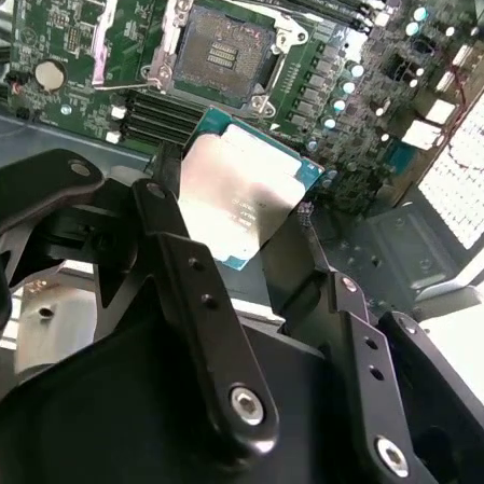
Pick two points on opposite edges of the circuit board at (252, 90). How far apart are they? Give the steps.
Real span ≈ 29.8 cm
Endpoints: (11, 90), (420, 90)
Apparent span = 420 - 11 = 409 px
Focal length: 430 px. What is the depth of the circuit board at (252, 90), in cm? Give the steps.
Depth = focal length · real span / apparent span = 430 · 29.8 / 409 = 31.3 cm
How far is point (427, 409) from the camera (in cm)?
9.5
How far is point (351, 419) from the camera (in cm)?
7.2
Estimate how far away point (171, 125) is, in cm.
32.6
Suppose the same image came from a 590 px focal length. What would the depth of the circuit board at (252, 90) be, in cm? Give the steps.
Depth = focal length · real span / apparent span = 590 · 29.8 / 409 = 43.0 cm
